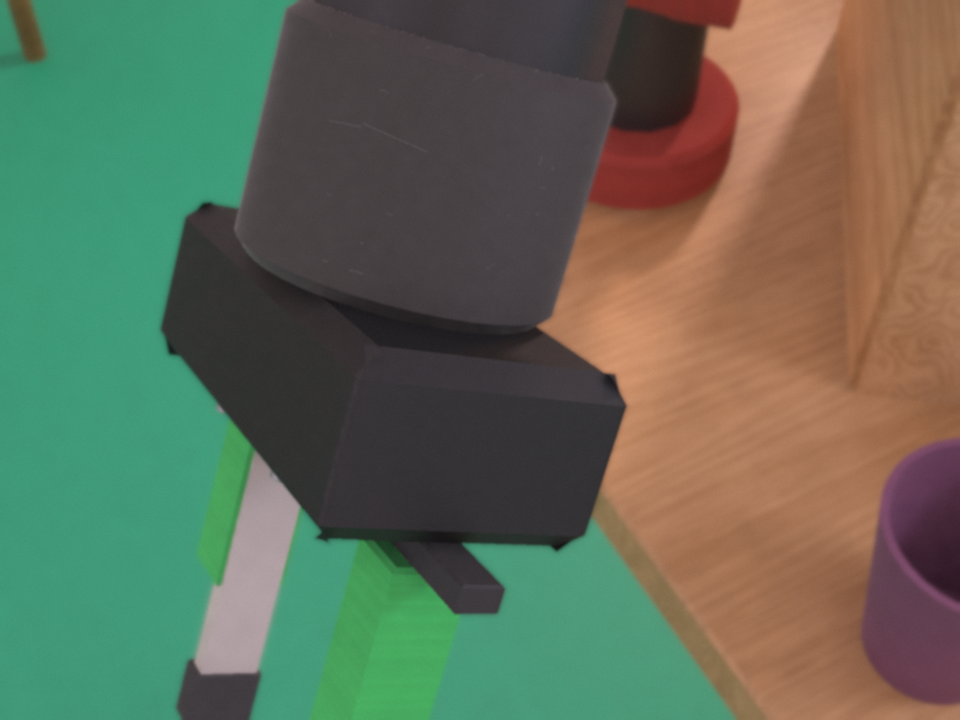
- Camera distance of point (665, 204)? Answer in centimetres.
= 68.3
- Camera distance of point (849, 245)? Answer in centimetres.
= 65.8
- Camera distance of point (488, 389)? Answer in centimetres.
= 24.4
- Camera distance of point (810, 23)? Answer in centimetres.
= 78.6
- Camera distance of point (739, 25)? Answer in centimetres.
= 78.4
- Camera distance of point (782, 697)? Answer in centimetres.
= 52.1
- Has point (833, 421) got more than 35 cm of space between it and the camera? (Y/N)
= Y
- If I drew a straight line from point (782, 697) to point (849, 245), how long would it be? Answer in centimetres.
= 23.6
